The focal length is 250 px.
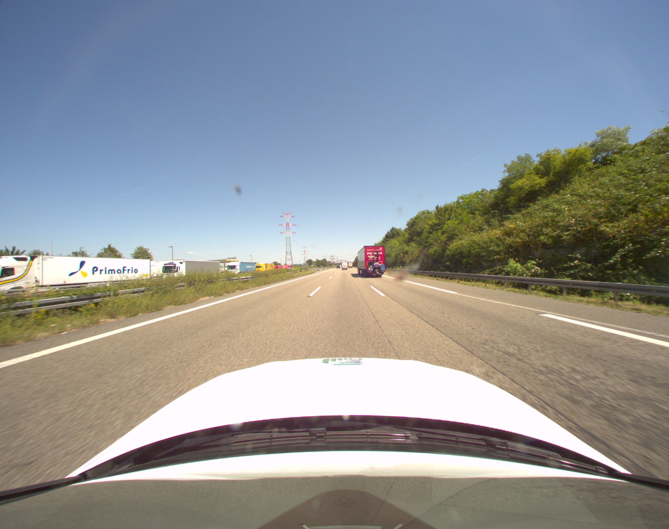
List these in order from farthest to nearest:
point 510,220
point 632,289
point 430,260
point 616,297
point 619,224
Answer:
point 430,260, point 510,220, point 619,224, point 616,297, point 632,289

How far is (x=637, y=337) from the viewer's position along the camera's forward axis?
5.09m

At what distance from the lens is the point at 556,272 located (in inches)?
557

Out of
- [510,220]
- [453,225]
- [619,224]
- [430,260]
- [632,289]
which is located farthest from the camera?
[430,260]

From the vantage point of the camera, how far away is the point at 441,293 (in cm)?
1327

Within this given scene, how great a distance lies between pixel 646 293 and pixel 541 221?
965 cm

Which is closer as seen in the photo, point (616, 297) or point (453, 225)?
point (616, 297)

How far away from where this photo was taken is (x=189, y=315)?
26.2 feet

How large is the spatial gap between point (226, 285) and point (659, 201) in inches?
821

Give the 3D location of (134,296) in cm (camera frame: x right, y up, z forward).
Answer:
(-756, -122, 923)

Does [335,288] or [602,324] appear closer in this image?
[602,324]

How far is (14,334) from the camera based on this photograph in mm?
5189

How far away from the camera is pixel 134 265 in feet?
115

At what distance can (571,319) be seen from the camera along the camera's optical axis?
682cm

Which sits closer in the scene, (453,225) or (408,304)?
(408,304)

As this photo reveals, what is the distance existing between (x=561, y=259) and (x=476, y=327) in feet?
42.1

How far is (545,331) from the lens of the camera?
5515mm

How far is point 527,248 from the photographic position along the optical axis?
672 inches

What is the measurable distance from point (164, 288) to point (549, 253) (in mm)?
20677

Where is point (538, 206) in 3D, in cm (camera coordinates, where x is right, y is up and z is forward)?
(1510, 420, 1896)

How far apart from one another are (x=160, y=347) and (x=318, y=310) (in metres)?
4.62

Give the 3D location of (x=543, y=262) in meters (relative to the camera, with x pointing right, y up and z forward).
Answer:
(12.43, 0.04, 15.22)

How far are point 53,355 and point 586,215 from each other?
20.6m
